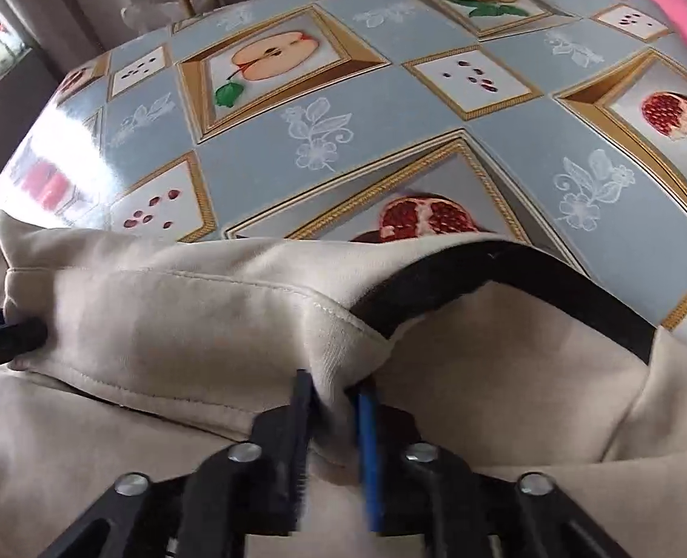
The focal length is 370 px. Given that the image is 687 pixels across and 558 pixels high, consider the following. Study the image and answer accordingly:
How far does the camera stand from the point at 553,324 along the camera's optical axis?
11.5 centimetres

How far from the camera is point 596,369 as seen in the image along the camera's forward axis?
10.5 cm

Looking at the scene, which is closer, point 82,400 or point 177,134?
point 82,400

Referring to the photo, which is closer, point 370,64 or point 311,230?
point 311,230

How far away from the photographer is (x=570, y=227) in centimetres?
14.7

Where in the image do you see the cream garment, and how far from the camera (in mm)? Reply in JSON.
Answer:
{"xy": [154, 304], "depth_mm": 122}

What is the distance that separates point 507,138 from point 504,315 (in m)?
0.109

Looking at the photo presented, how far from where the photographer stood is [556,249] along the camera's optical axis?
14.3 cm

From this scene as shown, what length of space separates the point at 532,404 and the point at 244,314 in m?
0.100

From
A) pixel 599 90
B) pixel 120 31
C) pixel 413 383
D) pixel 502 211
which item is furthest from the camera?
pixel 120 31

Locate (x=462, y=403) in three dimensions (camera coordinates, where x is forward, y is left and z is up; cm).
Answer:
(11.3, -3.9, -4.0)

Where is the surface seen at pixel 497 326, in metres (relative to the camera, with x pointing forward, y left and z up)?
(0.117, -0.051, -0.015)

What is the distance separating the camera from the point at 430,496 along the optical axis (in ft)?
0.212

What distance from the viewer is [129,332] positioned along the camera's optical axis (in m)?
0.119

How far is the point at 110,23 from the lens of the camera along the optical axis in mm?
1042

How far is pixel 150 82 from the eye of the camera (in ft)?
0.834

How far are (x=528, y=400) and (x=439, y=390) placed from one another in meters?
0.031

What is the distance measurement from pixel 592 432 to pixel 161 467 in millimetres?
147
